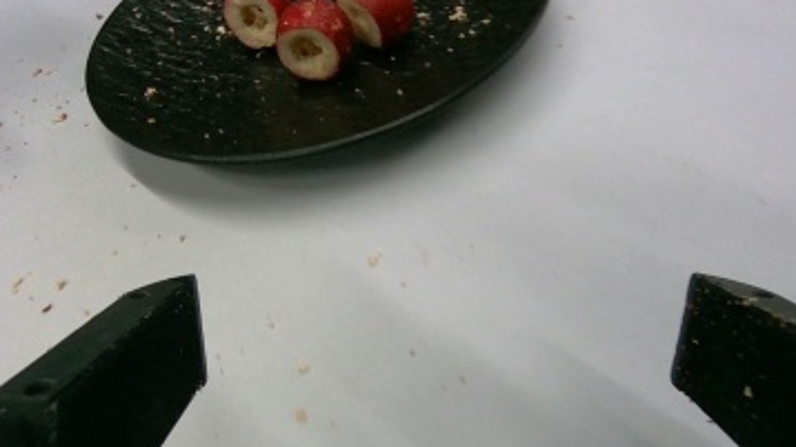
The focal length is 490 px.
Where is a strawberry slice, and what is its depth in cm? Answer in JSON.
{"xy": [379, 18], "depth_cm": 18.6}
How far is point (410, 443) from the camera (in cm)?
12.1
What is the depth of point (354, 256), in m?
0.157
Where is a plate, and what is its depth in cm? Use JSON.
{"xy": [199, 96], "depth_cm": 20.1}
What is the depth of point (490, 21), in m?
0.188
